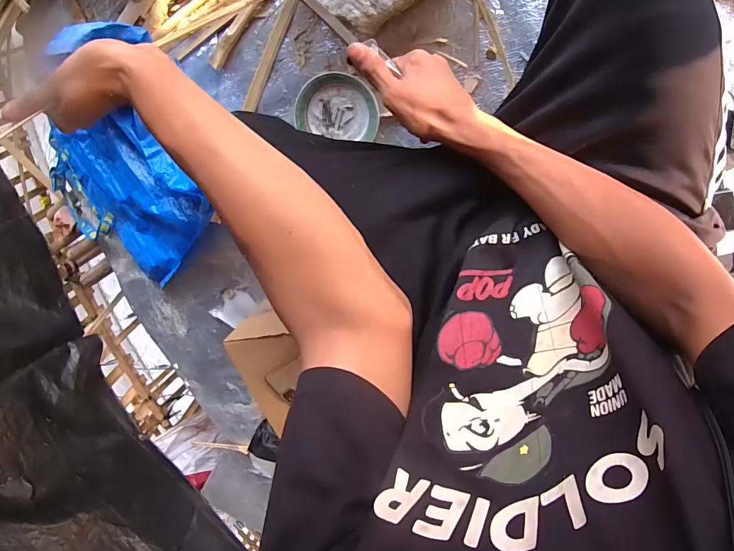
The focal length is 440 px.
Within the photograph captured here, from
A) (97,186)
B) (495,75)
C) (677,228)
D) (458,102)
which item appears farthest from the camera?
(97,186)

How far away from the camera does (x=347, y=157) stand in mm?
444

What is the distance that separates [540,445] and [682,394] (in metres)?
0.086

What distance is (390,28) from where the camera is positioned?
1.784 ft

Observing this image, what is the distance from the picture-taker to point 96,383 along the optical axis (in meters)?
1.192

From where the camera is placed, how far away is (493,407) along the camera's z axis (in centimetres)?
26.8

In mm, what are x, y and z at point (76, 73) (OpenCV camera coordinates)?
(-217, -148, 245)

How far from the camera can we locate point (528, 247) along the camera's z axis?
0.344 metres

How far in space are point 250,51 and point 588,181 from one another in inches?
22.21

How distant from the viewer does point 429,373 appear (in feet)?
1.013

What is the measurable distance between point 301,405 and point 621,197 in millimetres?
266

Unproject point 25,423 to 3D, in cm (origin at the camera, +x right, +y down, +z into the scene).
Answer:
(-93.5, 40.6, 86.1)

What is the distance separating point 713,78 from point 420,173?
0.298 m

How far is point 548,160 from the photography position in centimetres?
31.6

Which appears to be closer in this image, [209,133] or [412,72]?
[209,133]

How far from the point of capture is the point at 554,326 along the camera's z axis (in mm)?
298

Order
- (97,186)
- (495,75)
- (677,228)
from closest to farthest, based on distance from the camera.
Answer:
(677,228), (495,75), (97,186)

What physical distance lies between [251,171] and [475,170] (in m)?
0.234

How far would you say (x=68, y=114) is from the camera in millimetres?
265

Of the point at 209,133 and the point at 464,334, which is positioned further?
the point at 464,334

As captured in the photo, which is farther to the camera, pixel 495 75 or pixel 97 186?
pixel 97 186

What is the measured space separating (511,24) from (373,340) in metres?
0.468

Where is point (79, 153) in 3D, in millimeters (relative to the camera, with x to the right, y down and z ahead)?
(-652, -271, 798)
